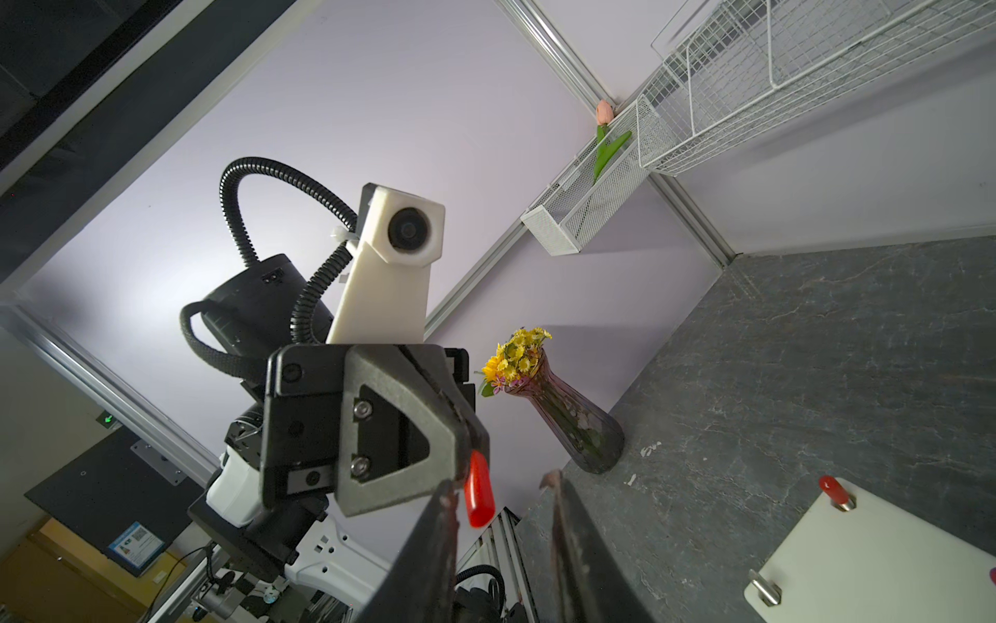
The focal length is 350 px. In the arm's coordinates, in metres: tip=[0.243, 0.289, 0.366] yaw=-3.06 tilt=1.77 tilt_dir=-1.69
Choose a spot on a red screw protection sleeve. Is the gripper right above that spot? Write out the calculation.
Red screw protection sleeve: at (479, 488)
Going straight down, the gripper lands: below the picture
Offset right in the picture ≈ -0.006 m
Offset up in the picture ≈ 0.007 m
Picture right, in the arm's axes = (cos(yaw), sin(yaw)) = (cos(-3.06), sin(-3.06)) = (-0.997, -0.082)
Picture up, in the arm's axes = (-sin(yaw), cos(yaw)) = (0.082, -0.997)
Move = offset right × picture right + offset up × picture up = -0.006 × (-0.997, -0.082) + 0.007 × (0.082, -0.997) = (0.007, -0.006) m
Goal = tip + move = (0.243, 0.289) + (0.007, -0.006) = (0.250, 0.283) m
Length of the move = √(0.007² + (-0.006)²) = 0.009 m
Lined up (within 0.02 m)? 0.009 < 0.02, so yes
